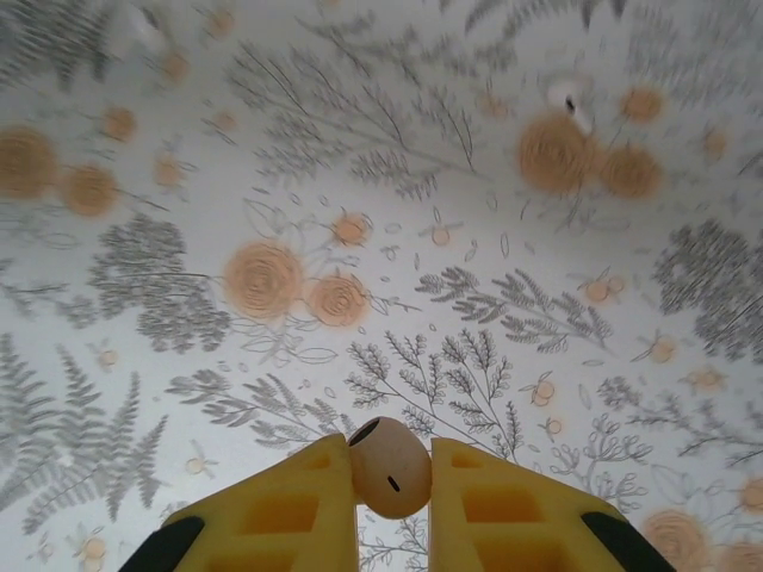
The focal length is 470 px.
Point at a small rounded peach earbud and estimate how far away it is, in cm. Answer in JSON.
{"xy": [390, 468], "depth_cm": 8.2}
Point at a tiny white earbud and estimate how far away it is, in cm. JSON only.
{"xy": [571, 98], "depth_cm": 25.4}
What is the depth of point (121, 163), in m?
0.250
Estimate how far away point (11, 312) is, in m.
0.247
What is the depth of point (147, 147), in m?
0.251
